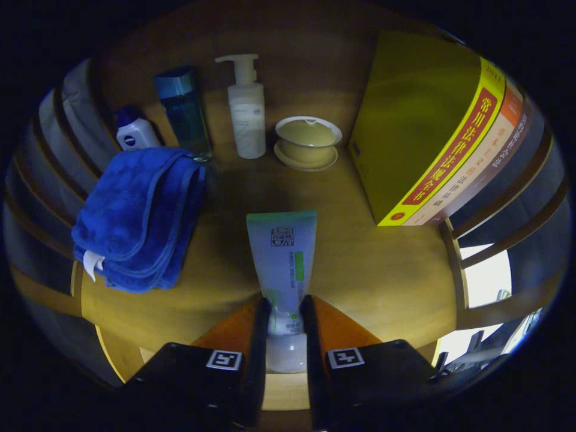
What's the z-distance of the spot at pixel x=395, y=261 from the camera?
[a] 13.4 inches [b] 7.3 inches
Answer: b
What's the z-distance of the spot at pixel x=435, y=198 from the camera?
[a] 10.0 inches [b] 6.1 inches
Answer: b
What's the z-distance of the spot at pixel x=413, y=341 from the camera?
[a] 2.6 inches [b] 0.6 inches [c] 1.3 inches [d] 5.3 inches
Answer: d
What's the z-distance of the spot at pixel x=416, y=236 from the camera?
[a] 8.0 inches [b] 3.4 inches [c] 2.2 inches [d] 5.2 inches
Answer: a
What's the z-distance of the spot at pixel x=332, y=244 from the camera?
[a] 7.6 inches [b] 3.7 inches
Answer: a
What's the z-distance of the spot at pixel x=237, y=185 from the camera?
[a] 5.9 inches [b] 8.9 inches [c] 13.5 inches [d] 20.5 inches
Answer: b
